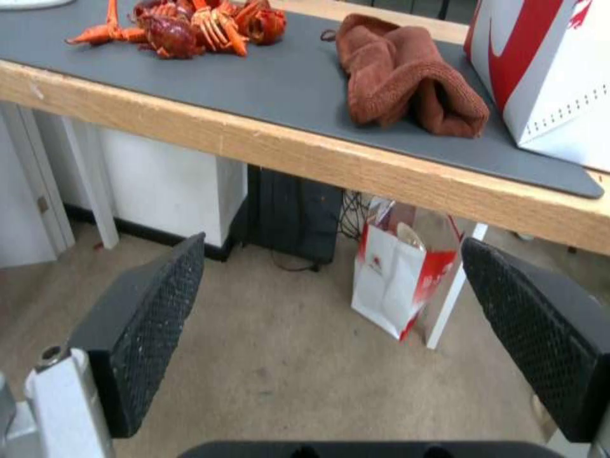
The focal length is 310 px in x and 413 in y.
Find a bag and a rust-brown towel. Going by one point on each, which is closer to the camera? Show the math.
Bag: pixel (410, 243), depth ~ 91.1 cm
Rust-brown towel: pixel (431, 93), depth ~ 23.4 cm
Comparison: 23.4 < 91.1
Closer: rust-brown towel
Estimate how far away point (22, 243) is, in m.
1.08
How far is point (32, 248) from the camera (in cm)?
110.3
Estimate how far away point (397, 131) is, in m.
0.24
